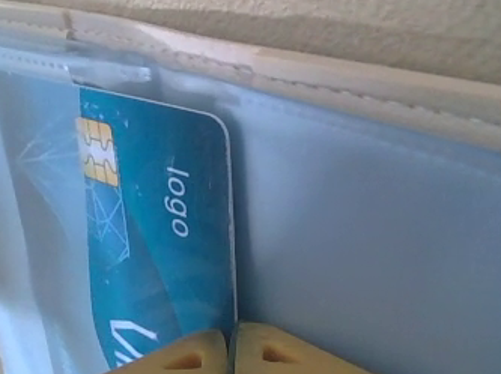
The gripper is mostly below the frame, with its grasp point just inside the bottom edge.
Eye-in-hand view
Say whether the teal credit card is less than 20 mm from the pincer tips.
no
